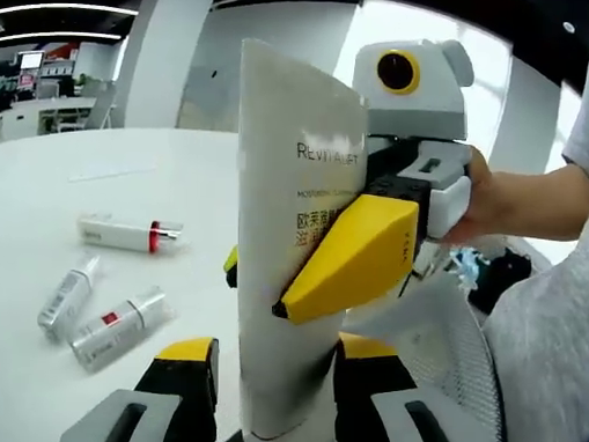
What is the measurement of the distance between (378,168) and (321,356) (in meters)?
0.098

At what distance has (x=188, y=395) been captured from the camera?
0.059 metres

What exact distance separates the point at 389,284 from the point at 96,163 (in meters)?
0.718

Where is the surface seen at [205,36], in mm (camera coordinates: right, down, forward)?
(-1279, -2815, 2763)

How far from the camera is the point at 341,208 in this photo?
7.5cm

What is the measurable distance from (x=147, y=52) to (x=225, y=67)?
1.125 metres

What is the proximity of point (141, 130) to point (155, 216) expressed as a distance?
32.97 inches

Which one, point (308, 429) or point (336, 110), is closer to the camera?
point (336, 110)

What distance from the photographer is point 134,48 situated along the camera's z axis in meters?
1.766

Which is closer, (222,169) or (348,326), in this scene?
(348,326)

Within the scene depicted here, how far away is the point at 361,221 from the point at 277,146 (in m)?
0.031

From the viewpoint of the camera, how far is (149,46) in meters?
1.788

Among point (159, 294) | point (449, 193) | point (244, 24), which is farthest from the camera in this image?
point (244, 24)

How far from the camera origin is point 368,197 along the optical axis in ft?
0.254

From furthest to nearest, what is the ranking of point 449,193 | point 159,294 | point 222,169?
1. point 222,169
2. point 159,294
3. point 449,193

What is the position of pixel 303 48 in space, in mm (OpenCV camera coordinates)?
(139, -1920, 2242)

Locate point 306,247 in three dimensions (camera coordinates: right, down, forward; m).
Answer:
(0.003, 0.007, 0.066)

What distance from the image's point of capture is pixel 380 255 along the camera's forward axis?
2.52 inches

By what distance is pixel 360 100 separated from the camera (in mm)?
76

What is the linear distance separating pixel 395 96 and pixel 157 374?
0.577 ft

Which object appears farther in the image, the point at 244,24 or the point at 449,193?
the point at 244,24

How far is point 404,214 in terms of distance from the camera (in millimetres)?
66

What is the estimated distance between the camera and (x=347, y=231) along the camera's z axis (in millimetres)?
66
